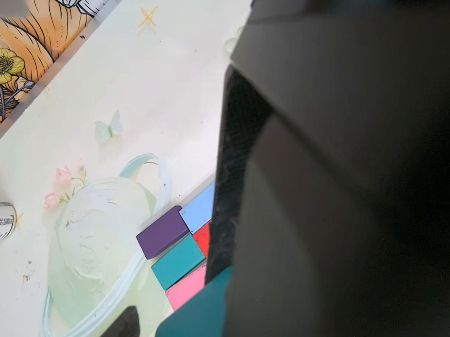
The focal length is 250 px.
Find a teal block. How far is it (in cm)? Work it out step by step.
Location: (183, 257)
Edges: (157, 278), (198, 245)
Apparent span = sqrt((198 - 157)**2 + (278 - 245)**2) = 53 px
Physical span ~ 5.9 cm
Depth = focal length * physical span / apparent span = 250 * 5.9 / 53 = 27.8 cm
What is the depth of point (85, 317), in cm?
31.8
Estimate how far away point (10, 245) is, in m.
0.367
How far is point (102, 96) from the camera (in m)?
0.346
